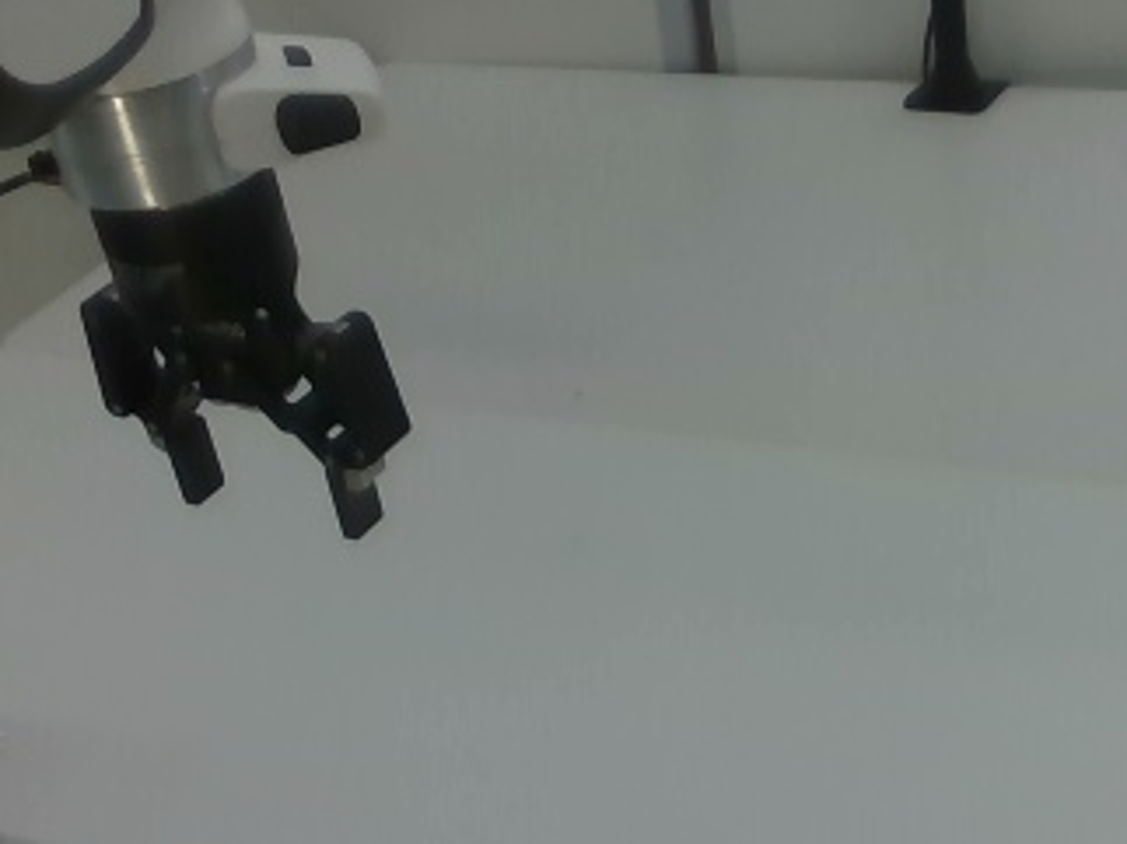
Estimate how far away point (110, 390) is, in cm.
94.4
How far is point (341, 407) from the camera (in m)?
0.87
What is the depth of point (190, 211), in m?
0.84
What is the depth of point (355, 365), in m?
0.87
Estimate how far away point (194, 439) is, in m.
0.96
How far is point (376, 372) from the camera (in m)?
0.88
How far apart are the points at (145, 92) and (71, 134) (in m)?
0.04
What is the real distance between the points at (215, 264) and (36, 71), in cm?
13.9
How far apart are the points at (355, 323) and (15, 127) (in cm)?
17.8
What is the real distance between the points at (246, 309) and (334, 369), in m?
0.04
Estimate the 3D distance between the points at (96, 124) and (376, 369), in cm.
15.0
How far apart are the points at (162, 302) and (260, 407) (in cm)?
6.4
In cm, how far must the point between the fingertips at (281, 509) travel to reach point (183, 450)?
5.2
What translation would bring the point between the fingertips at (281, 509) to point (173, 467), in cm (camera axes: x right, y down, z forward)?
-5.0, -1.9, 0.4
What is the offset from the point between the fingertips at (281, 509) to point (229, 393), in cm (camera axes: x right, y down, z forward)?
-1.4, -4.9, -4.6
